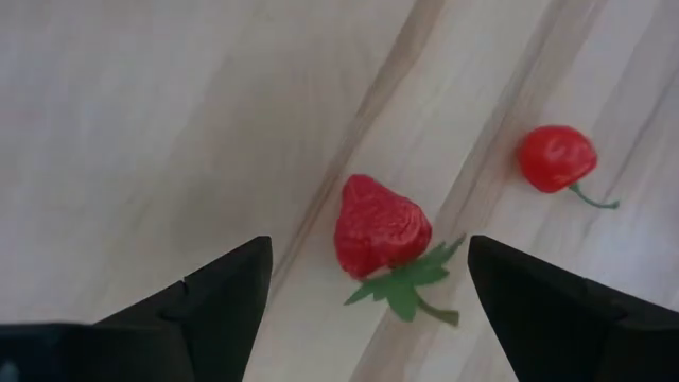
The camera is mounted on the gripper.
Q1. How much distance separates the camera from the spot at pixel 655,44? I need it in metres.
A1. Around 0.149 metres

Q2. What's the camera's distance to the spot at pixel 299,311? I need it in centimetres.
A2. Around 12.7 centimetres

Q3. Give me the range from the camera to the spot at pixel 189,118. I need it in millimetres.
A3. Around 109 millimetres

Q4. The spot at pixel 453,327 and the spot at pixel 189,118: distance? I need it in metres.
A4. Around 0.129 metres

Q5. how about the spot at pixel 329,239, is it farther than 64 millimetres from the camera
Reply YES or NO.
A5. YES

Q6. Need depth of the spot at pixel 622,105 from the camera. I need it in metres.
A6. Around 0.149 metres

